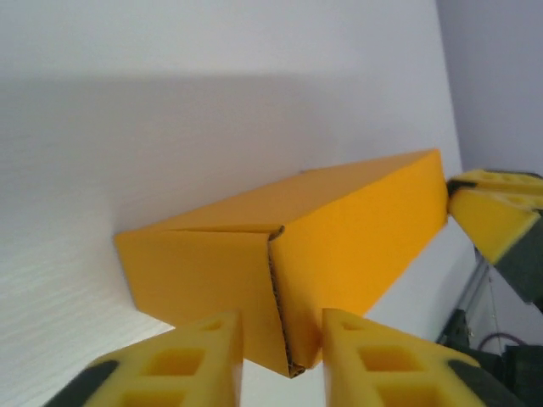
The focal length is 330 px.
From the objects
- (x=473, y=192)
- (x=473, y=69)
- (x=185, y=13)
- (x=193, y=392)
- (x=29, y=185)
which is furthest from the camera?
(x=473, y=69)

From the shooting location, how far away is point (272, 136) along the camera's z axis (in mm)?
242

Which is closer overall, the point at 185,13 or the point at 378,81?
the point at 185,13

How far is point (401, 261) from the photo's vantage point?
0.138m

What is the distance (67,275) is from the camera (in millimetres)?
142

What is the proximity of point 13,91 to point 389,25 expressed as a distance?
40.1cm

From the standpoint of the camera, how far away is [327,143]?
0.288 meters

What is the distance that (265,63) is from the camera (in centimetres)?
24.2

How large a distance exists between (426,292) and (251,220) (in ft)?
1.334

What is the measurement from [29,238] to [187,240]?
0.074m

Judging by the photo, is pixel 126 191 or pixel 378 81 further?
pixel 378 81

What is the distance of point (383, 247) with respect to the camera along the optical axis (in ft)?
0.414

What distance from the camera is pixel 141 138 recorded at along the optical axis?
171 millimetres

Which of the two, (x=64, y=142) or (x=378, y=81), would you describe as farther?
(x=378, y=81)

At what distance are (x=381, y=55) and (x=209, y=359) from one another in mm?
399

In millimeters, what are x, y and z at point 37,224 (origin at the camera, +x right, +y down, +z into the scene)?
(-95, 9, 136)

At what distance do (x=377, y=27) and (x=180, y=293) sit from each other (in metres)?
0.378

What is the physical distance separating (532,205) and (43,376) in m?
0.221

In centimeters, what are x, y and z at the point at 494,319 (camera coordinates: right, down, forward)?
(45.2, 23.2, 66.1)

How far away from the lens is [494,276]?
2.116 feet

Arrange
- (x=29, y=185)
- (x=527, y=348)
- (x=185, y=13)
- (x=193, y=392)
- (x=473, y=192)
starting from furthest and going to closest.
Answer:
1. (x=527, y=348)
2. (x=185, y=13)
3. (x=473, y=192)
4. (x=29, y=185)
5. (x=193, y=392)

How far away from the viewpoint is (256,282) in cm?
8.9

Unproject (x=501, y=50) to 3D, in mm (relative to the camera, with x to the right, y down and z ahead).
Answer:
(374, -245, 528)
